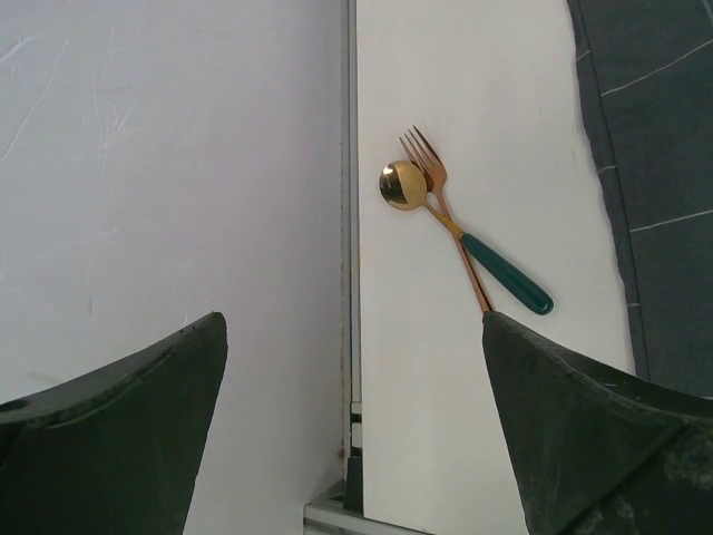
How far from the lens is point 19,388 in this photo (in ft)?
0.86

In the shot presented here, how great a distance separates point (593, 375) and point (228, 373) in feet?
1.08

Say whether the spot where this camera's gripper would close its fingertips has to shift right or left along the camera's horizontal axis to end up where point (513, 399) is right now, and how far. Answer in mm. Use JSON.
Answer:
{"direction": "right", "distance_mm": 45}

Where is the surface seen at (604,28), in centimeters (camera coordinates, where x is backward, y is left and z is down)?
(-29.3, -16.7, -16.4)

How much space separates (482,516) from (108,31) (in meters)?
0.46

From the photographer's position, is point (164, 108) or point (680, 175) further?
point (164, 108)

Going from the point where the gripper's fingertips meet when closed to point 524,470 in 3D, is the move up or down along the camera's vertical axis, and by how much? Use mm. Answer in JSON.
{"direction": "down", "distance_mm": 35}

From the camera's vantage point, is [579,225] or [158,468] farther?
[579,225]

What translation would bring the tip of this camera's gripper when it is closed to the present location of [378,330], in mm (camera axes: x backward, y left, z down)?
(-234, -18, 36)

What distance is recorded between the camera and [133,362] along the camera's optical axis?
0.323 ft

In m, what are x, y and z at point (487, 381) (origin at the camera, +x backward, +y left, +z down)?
(-0.310, -0.091, 0.081)

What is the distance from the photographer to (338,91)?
1.763 feet

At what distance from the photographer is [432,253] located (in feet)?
1.18

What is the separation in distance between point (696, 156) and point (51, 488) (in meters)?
0.32

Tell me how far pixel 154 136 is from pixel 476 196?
10.47 inches

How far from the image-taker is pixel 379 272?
39.5cm

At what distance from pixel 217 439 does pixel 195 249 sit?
15.8cm

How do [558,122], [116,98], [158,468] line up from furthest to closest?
1. [116,98]
2. [558,122]
3. [158,468]

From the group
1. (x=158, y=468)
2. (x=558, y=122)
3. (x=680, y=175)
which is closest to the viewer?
(x=158, y=468)

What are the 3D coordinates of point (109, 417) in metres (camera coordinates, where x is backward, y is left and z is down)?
(-0.079, 0.046, 0.028)

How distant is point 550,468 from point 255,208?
0.36 meters

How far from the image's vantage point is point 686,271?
24.0 centimetres

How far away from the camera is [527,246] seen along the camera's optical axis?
12.09 inches

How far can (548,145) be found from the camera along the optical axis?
1.015 feet

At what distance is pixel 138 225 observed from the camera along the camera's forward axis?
332 millimetres

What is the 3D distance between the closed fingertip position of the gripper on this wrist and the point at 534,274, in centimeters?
19.6

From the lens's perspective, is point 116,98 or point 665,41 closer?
point 665,41
